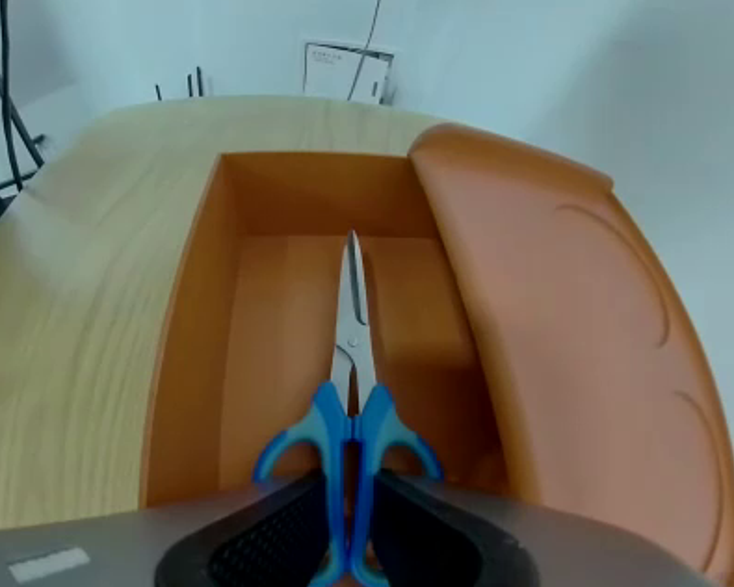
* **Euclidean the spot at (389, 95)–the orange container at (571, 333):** 113.4 cm
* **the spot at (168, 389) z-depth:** 6.7 cm
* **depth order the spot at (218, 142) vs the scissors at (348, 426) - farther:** The spot at (218, 142)
